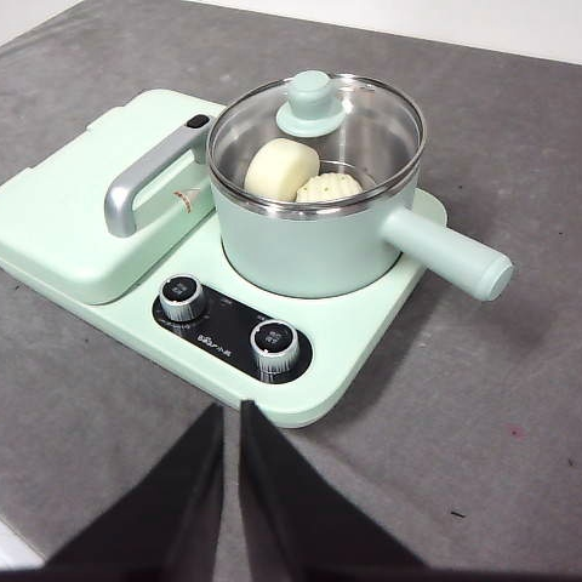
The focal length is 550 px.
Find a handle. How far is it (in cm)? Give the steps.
Pixel: (444, 254)
Endpoints: (383, 221), (506, 285)
Apparent size = sqrt((506 - 383)**2 + (285 - 221)**2) = 139 px
Real size ~ 8.5 cm
Depth = focal length * real size / apparent size = 550 * 8.5 / 139 = 33.6 cm
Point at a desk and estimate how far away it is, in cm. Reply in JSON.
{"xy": [511, 365], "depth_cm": 42.0}
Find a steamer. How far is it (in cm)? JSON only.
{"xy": [317, 232], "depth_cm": 36.4}
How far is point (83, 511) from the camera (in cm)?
38.5
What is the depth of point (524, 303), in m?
0.455
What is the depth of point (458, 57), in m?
0.729
